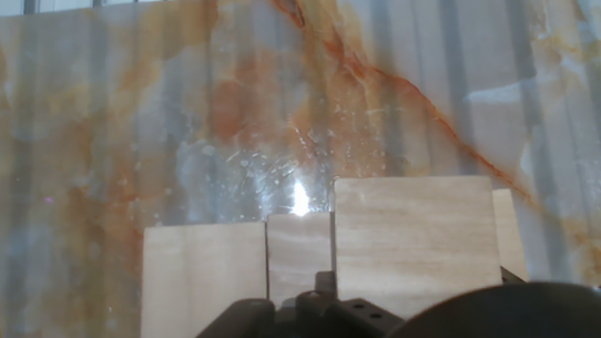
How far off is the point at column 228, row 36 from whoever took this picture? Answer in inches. 12.9 inches.
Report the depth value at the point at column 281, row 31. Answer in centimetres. 32.8 centimetres.
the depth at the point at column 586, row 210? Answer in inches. 11.8 inches.
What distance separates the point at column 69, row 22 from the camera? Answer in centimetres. 33.1 centimetres.
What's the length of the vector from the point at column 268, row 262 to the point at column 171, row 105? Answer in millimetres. 132 millimetres.
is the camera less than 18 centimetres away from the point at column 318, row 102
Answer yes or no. No.
